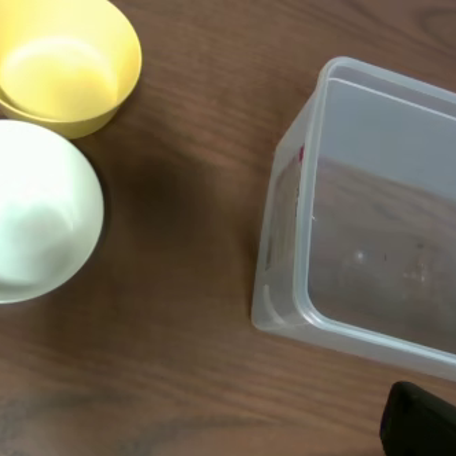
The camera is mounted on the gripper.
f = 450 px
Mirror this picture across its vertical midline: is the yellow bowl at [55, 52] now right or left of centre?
right
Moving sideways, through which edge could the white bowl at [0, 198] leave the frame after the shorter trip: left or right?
left
